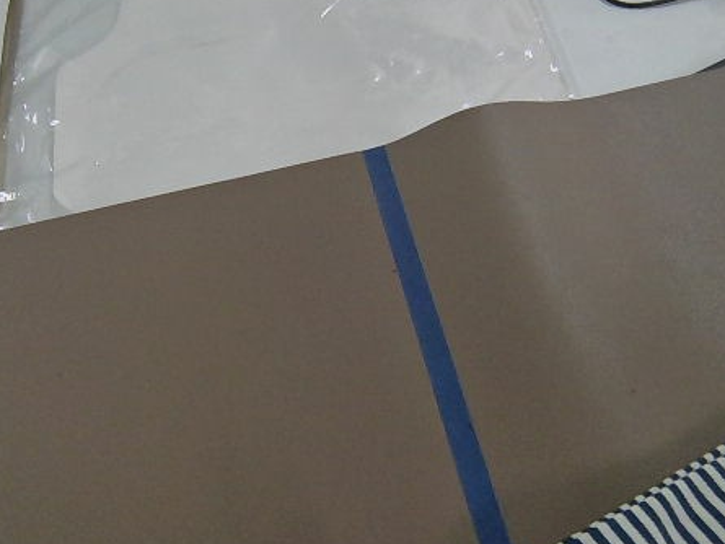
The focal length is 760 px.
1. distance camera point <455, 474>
about 26 cm
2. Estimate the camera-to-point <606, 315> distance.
about 29 cm
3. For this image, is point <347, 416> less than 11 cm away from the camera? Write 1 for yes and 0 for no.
0
